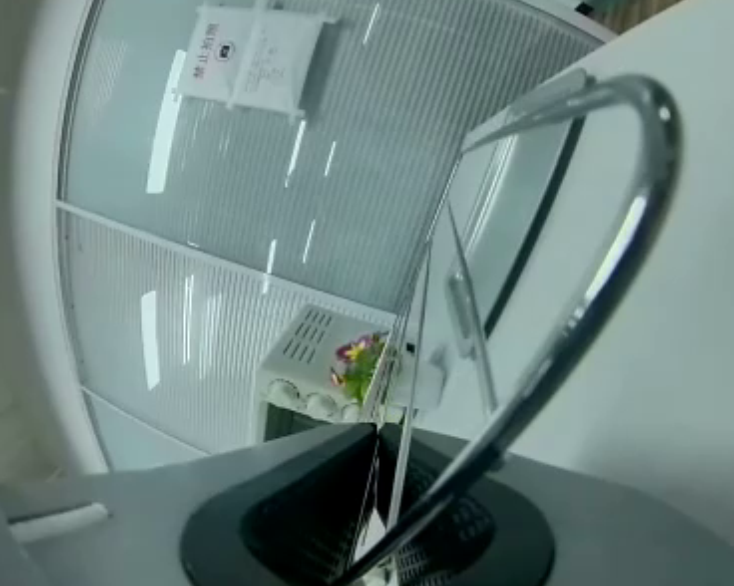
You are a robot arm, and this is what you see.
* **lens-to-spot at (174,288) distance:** 105 centimeters
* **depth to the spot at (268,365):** 46 centimeters
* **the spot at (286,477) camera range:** 7 centimeters
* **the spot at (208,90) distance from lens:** 78 centimeters
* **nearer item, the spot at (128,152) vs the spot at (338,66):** the spot at (338,66)
